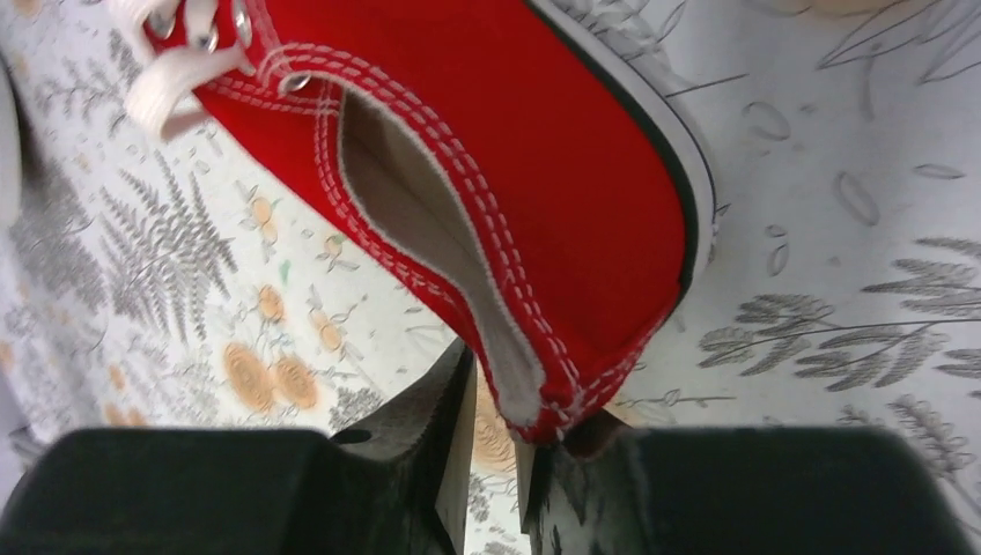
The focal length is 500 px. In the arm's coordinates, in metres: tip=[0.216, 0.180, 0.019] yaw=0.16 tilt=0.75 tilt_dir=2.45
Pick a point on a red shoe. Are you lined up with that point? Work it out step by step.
Red shoe: pixel (451, 120)
Going straight down, the gripper lands at: (517, 326)
Offset right in the picture ~ 0.014 m (measured parallel to the ground, though from here the point appears left of the landing spot)
Offset up in the picture ~ 0.065 m
Picture right, in the arm's axes = (cos(yaw), sin(yaw)) = (cos(0.16), sin(0.16)) = (0.987, 0.159)
Picture up, in the arm's axes = (-sin(yaw), cos(yaw)) = (-0.159, 0.987)
Move = offset right * picture right + offset up * picture up = 0.014 * (0.987, 0.159) + 0.065 * (-0.159, 0.987) = (0.003, 0.066) m
Target = tip + move = (0.216, 0.180) + (0.003, 0.066) = (0.219, 0.246) m
Distance to move = sqrt(0.003**2 + 0.066**2) = 0.066 m
Lined up (within 0.02 m)? 0.066 >= 0.02, so no
